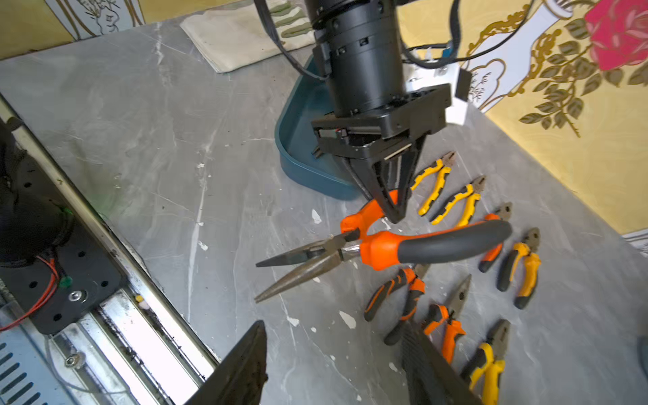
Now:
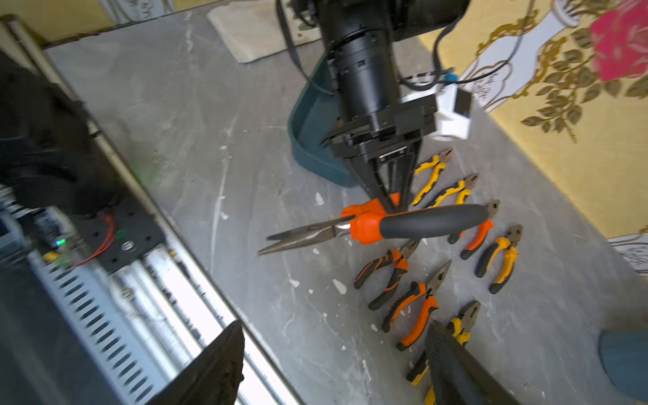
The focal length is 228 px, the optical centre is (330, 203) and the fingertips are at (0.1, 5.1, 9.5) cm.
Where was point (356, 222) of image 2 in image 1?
[369, 246]
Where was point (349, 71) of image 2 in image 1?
[347, 50]
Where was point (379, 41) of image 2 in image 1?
[385, 10]
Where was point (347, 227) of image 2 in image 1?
[356, 249]
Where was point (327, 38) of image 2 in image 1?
[314, 7]
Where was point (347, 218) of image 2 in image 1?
[351, 234]
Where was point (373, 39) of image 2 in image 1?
[379, 8]
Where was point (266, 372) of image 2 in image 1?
out of view
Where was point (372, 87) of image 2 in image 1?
[377, 74]
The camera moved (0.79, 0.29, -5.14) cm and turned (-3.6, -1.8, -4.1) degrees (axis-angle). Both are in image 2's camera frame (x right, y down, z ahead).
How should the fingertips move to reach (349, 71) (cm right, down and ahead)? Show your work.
Same point in image 1: (347, 50)
Lens distortion: small
Corrected for the turn = (347, 50) rotated by (3.6, 1.8, 4.1) degrees = (367, 30)
Disparity in y = 30 - 71 = -41 px
Pixels from centre = 30 - 203 = -173 px
Depth = (focal length * move down - pixels from centre * move ahead) / disparity = (228 * 0.29 - (-173) * (-5.14)) / (-41) = (66.12 - 889.22) / (-41) = -823.1 / (-41) = 20.1 cm
Right of the camera ≈ 1.7 cm
Down from the camera ≈ -10.9 cm
From the fingertips = (right, down, depth) - fingertips = (1.7, -10.9, 20.1) - (0.1, 5.1, 9.5) = (1.6, -16.0, 10.6) cm
Between the fingers? no
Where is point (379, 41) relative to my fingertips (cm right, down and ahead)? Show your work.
Same point in image 1: (385, 10)
Lens distortion: small
Corrected for the turn = (385, 10) rotated by (3.6, 1.8, 4.1) degrees = (411, -13)
Disparity in y = -13 - 41 = -54 px
Pixels from centre = -13 - 203 = -216 px
Depth = (focal length * move down - pixels from centre * move ahead) / disparity = (228 * 0.29 - (-216) * (-5.14)) / (-54) = (66.12 - 1110.24) / (-54) = -1044.12 / (-54) = 19.3 cm
Right of the camera ≈ 4.1 cm
Down from the camera ≈ -12.9 cm
From the fingertips = (right, down, depth) - fingertips = (4.1, -12.9, 19.3) - (0.1, 5.1, 9.5) = (4.0, -18.0, 9.8) cm
Between the fingers? no
